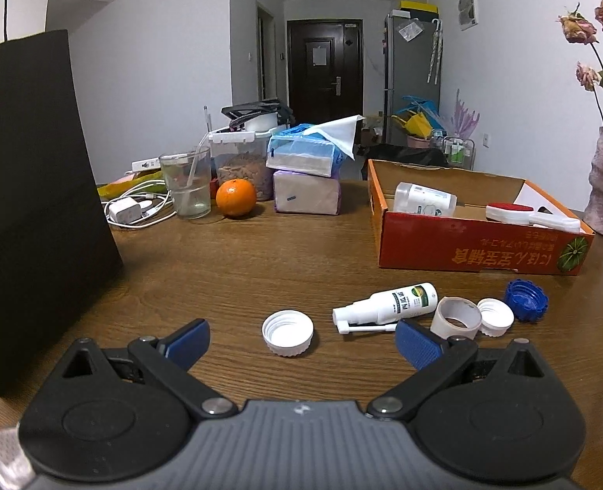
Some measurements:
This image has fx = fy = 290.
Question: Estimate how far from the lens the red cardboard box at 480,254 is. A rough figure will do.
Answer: Approximately 29 cm.

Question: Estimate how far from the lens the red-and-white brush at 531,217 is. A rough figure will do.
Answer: Approximately 30 cm.

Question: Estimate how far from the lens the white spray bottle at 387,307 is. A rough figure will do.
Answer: Approximately 23 cm.

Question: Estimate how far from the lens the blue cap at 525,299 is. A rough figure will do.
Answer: Approximately 24 cm.

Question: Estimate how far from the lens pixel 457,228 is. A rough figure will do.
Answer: Approximately 28 cm.

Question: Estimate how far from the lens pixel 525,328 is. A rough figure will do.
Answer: Approximately 22 cm.

